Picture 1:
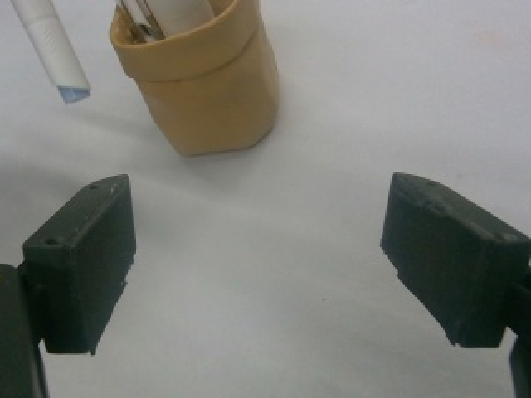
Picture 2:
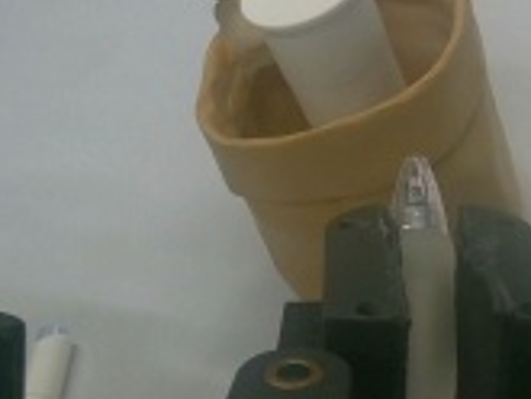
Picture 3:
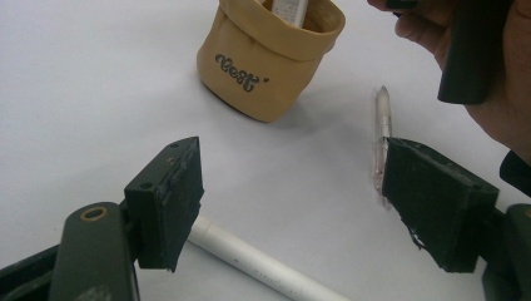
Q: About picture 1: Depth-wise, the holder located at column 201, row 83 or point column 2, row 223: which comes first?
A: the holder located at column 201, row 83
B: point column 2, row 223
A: A: the holder located at column 201, row 83
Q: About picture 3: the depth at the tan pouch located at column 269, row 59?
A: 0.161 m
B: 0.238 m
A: A: 0.161 m
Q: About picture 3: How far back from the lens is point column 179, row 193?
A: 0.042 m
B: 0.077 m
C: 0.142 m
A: B: 0.077 m
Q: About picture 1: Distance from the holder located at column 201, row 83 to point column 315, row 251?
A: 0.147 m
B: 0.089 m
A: B: 0.089 m
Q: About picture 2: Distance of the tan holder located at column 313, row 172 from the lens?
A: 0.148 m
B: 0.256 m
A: A: 0.148 m
